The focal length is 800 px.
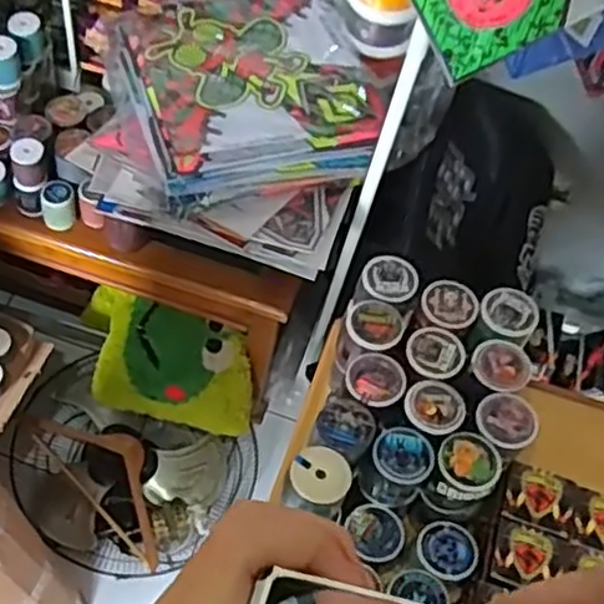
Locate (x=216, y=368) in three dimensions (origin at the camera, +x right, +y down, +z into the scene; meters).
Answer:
(-0.163, 0.125, 1.484)

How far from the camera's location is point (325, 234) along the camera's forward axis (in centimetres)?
127.8

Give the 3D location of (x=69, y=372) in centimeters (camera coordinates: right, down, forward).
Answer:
(-49.9, 15.2, 165.8)

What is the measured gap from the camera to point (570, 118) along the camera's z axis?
1.69m

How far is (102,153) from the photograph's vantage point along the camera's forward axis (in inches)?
51.09

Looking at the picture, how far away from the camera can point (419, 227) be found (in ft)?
4.59

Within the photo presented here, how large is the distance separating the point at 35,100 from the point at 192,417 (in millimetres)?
668

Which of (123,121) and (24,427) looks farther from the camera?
(24,427)

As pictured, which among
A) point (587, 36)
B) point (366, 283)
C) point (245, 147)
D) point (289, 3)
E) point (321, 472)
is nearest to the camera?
point (321, 472)

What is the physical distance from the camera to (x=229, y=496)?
1.63 m

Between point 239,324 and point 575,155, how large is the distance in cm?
76.0

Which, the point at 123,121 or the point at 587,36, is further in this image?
the point at 123,121

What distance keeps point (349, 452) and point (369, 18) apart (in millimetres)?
905

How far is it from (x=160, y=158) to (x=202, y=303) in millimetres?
285

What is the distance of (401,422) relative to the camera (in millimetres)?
764

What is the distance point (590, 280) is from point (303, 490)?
1394mm

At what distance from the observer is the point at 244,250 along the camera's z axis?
49.37 inches

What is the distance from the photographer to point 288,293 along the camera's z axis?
1.40m

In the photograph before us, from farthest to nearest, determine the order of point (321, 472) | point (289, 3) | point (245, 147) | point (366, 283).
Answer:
point (289, 3) → point (245, 147) → point (366, 283) → point (321, 472)

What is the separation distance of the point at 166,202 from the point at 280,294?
0.27 meters

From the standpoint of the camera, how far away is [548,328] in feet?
5.73

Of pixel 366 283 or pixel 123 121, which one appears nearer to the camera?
pixel 366 283

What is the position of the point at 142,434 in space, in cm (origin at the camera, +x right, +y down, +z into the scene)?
(-34.4, 28.5, 167.8)
